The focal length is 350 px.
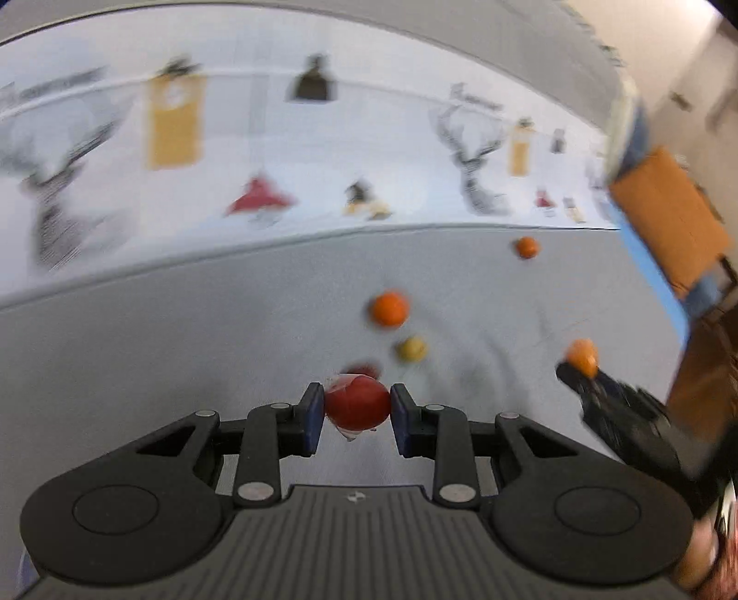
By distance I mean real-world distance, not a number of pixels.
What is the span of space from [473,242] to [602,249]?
47.3 centimetres

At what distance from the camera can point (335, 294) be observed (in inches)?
13.59

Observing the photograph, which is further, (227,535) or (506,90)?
(506,90)

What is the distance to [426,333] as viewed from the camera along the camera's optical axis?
0.356m

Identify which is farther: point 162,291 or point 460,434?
point 162,291

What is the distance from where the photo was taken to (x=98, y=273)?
0.261m

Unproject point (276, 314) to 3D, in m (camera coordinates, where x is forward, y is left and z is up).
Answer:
(0.310, 0.077, -0.005)

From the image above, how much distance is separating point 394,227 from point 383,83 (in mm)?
203

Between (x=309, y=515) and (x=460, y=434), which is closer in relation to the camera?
(x=309, y=515)

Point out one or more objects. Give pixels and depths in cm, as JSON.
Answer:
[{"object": "grey cloth", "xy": [185, 346], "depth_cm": 26.3}, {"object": "red fruit", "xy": [358, 403], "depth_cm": 13.0}]

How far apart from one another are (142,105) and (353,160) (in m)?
0.281

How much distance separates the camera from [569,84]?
549mm

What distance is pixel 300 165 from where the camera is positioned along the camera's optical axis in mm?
397

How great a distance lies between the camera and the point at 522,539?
4.4cm

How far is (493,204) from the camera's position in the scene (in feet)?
1.853

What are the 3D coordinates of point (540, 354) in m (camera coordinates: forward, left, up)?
(0.397, -0.232, -0.058)

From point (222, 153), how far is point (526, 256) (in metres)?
0.465

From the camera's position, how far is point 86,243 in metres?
0.265
